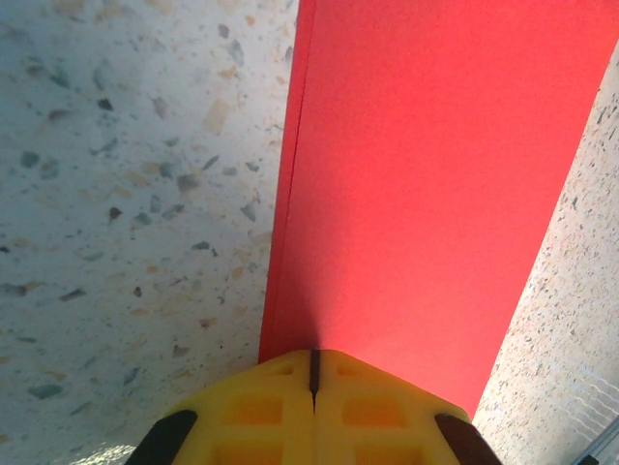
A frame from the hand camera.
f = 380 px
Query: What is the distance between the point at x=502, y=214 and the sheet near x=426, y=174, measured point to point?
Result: 43 millimetres
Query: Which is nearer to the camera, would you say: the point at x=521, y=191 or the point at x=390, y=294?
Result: the point at x=390, y=294
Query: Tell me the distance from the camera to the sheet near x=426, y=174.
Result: 90 millimetres
